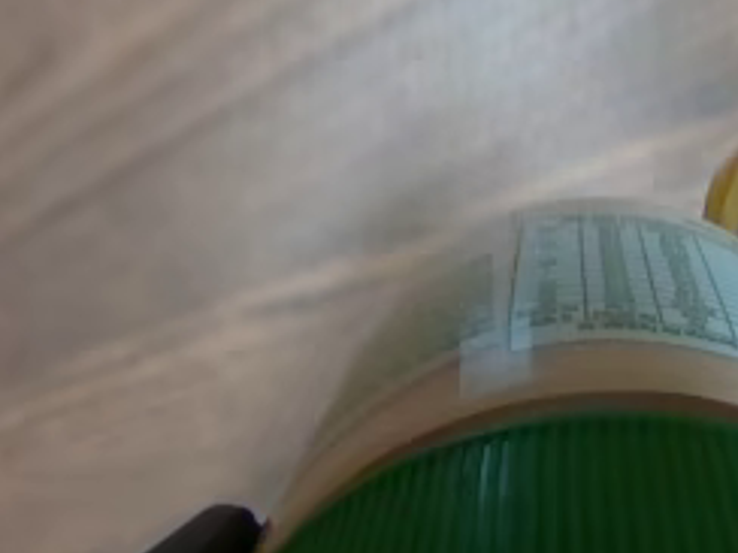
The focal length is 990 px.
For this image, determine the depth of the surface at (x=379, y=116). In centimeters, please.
Roughly 41.1 centimeters.
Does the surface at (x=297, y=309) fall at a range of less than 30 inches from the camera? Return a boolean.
true
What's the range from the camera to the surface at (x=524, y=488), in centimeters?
The surface at (x=524, y=488) sits about 7.1 centimeters away.
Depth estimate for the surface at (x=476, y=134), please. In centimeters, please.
About 40.7 centimeters.
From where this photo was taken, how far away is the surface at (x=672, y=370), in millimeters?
80 millimeters, roughly.
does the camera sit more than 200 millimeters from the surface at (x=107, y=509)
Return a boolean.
true
